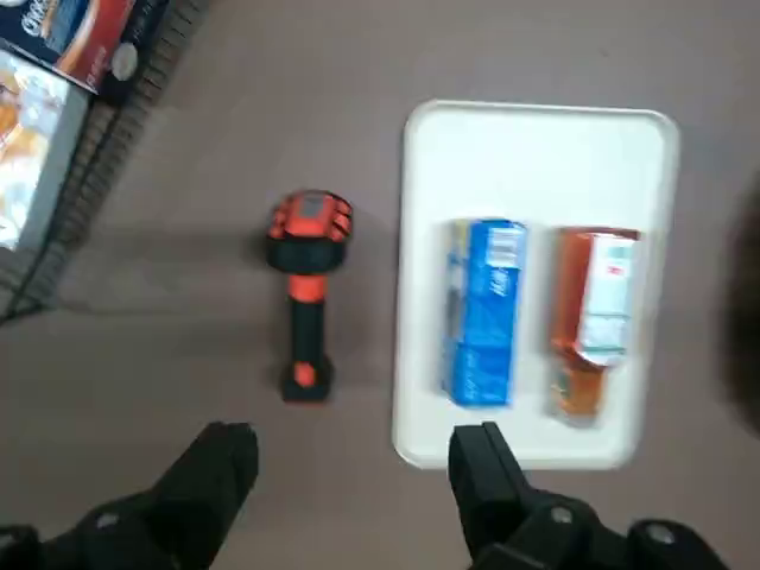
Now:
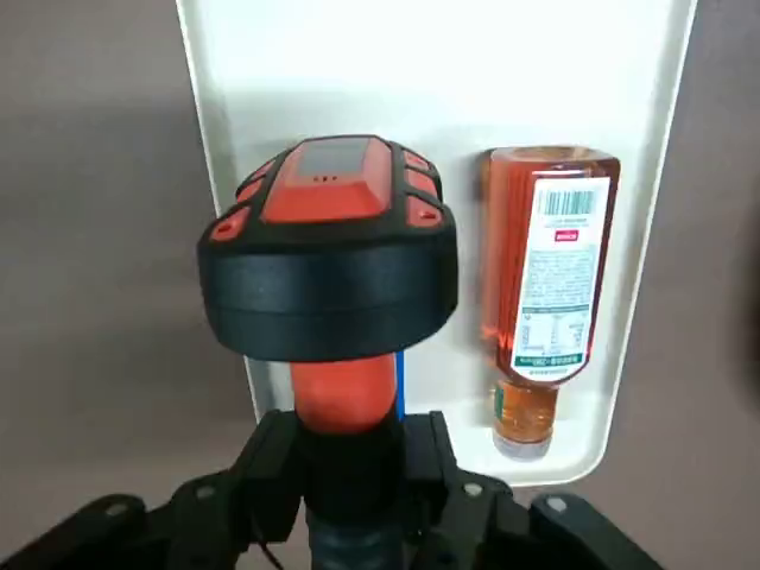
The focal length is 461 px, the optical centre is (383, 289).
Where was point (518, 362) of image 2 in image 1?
[582, 349]
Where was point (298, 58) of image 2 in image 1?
[459, 168]
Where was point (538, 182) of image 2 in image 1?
[597, 238]
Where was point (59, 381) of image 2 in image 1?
[261, 359]
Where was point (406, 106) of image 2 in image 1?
[515, 198]
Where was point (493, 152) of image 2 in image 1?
[563, 227]
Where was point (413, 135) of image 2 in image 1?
[517, 215]
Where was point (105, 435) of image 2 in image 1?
[279, 404]
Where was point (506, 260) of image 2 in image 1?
[575, 285]
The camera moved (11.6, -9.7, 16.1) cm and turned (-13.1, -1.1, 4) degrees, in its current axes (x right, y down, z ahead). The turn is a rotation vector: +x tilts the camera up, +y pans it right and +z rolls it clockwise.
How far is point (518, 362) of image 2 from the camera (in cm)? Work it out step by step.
In image 1: (582, 349)
Lens distortion: small
With the camera's turn undone = (582, 349) rotated by (13.1, 1.1, -4) degrees = (593, 229)
Disparity in y = 229 - 362 = -133 px
Pixels from centre = 229 - 289 = -60 px
Depth = (focal length × move down - pixels from centre × move ahead) / disparity = (461 × (-9.7) - (-60) × 16.1) / (-133) = (-4471.7 - (-966)) / (-133) = -3505.7 / (-133) = 26.4 cm
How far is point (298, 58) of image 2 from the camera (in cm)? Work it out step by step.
In image 1: (459, 168)
Lens distortion: small
With the camera's turn undone = (459, 168) rotated by (13.1, 1.1, -4) degrees = (462, 39)
Disparity in x = 462 - 298 = 164 px
Pixels from centre = 462 - 383 = 79 px
Depth = (focal length × move right - pixels from centre × move ahead) / disparity = (461 × 11.6 - 79 × 16.1) / 164 = (5347.6 - 1271.9) / 164 = 4075.7 / 164 = 24.9 cm
